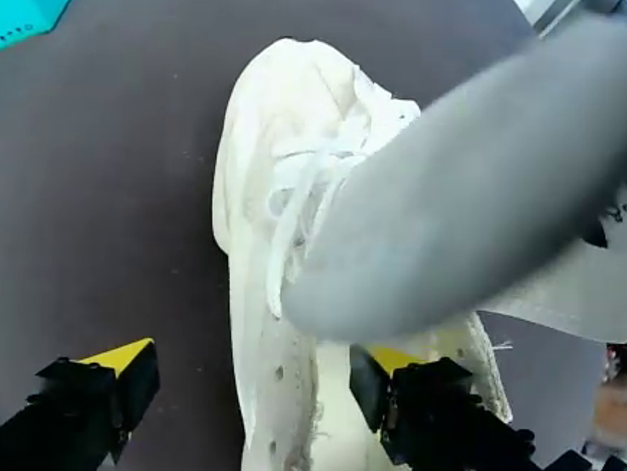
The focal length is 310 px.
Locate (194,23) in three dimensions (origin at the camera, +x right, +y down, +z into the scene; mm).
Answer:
(-87, -171, 189)

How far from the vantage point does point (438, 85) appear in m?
0.223

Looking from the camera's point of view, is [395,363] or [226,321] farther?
[226,321]

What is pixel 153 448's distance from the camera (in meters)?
0.134

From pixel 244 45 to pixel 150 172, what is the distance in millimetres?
120

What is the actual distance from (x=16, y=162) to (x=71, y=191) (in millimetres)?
68

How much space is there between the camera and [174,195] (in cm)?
16.4

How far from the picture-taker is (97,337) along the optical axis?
0.457 feet

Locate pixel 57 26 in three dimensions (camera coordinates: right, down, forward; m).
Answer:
(-0.236, -0.208, 0.163)

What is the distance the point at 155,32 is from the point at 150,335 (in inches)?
8.93

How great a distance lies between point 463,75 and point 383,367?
269 millimetres

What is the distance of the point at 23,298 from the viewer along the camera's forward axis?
0.129m

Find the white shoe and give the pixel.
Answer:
[288, 307]

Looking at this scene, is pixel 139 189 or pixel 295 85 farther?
pixel 139 189

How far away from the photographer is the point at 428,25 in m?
0.241

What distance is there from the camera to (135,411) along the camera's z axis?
0.250ft

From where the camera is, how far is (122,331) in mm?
144

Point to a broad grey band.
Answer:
[476, 208]

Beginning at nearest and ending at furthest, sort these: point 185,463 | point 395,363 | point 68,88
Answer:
1. point 395,363
2. point 185,463
3. point 68,88
